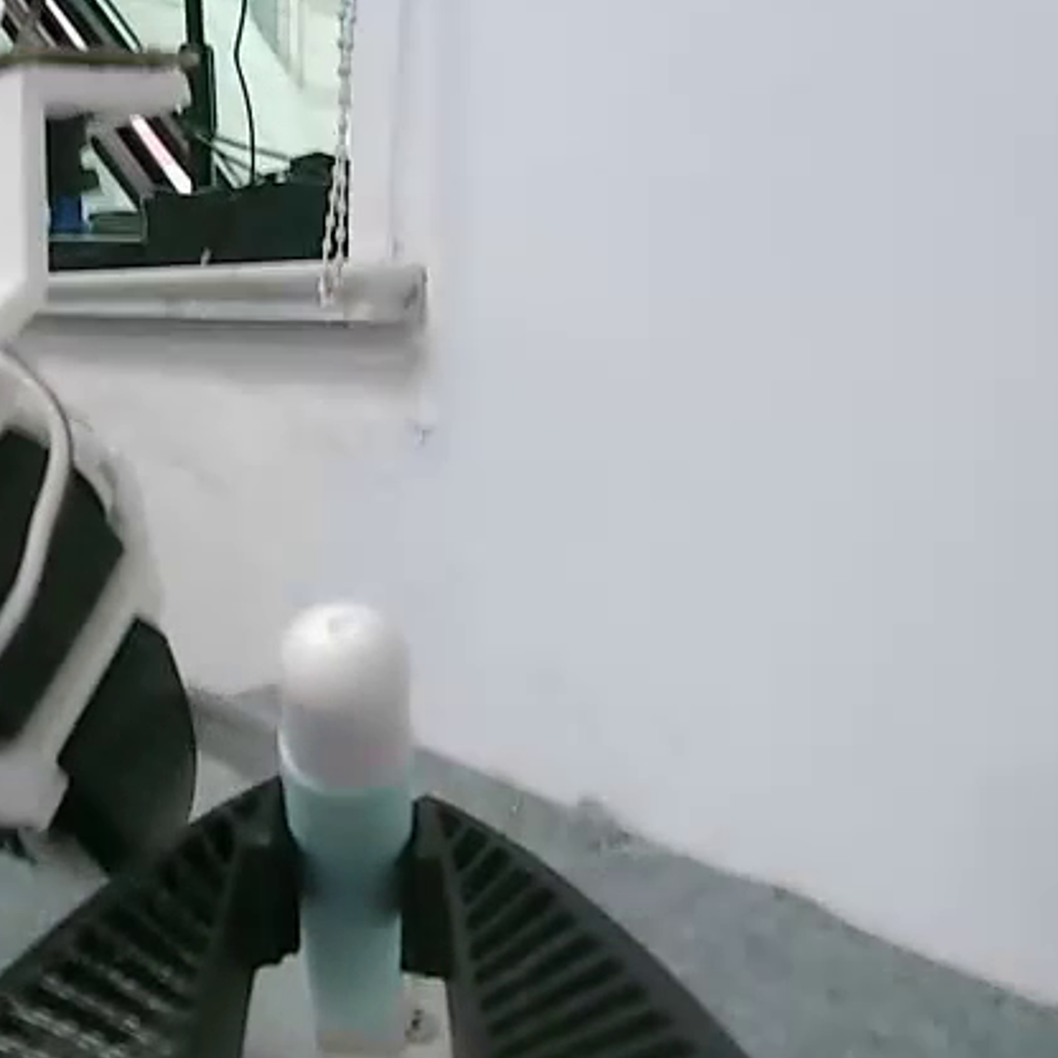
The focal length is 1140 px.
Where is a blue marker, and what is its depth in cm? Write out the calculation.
Position in the image: (344, 665)
Edges: (291, 829), (410, 829)
Span in the image = 410 - 291 = 119 px
Real span ≈ 1.2 cm
Depth = focal length · real span / span in the image = 1140 · 1.2 / 119 = 11.5 cm
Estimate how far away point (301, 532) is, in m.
0.654
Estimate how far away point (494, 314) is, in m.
0.534
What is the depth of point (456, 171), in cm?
53.9
